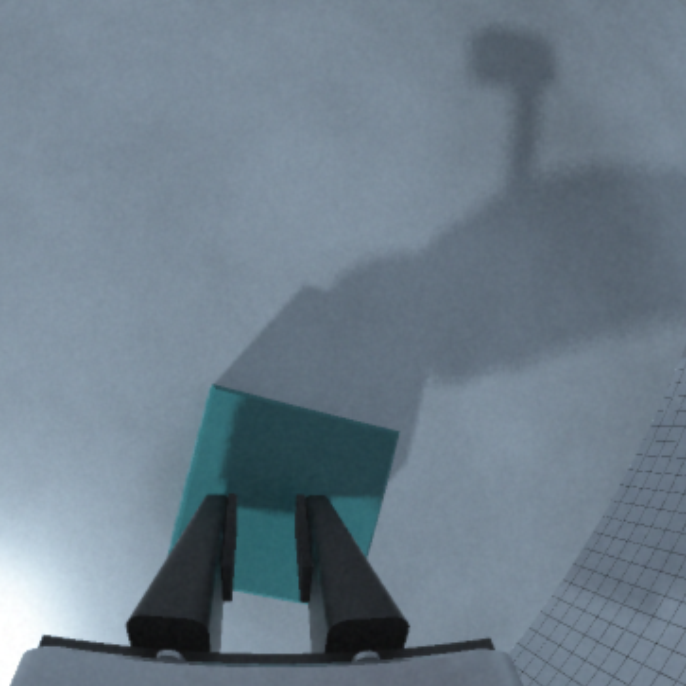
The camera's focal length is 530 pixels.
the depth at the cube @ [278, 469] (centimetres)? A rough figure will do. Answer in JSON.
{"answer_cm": 16}
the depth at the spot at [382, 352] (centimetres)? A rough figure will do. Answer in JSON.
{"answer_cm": 23}
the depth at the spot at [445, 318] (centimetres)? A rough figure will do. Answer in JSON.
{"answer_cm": 24}
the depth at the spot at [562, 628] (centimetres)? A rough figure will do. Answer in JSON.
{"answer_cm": 60}
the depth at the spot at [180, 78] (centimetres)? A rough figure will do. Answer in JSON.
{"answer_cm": 22}
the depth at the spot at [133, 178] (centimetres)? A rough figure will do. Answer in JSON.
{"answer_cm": 21}
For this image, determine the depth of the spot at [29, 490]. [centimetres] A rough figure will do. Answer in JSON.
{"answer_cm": 19}
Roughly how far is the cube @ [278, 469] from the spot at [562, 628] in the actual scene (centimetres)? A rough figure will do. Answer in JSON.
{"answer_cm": 65}
